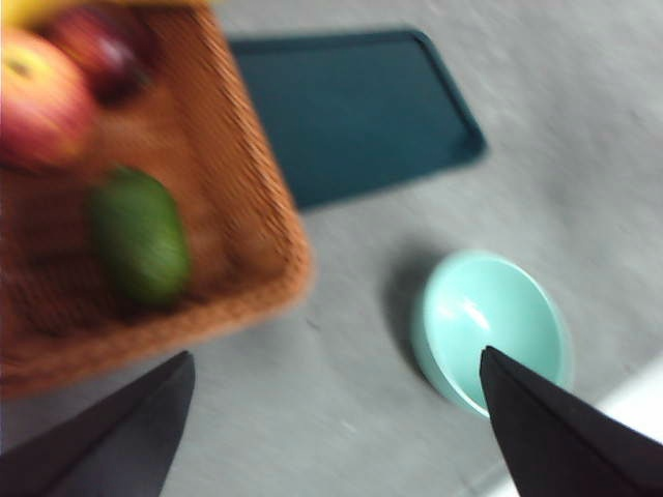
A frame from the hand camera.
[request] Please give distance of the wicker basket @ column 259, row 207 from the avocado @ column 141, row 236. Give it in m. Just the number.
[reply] 0.080
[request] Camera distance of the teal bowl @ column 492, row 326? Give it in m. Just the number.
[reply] 0.404
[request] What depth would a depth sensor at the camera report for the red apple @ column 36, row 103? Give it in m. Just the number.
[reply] 0.256
